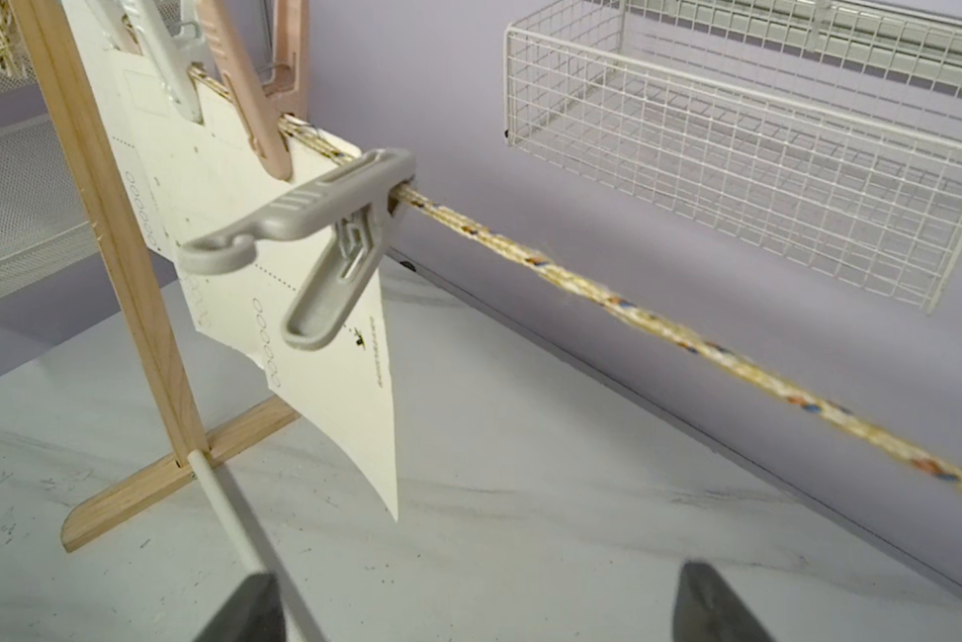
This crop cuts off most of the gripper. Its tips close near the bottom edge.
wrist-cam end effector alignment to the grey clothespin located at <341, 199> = 3.1 centimetres left; 2.5 centimetres up.
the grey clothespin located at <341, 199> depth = 15.1 centimetres.
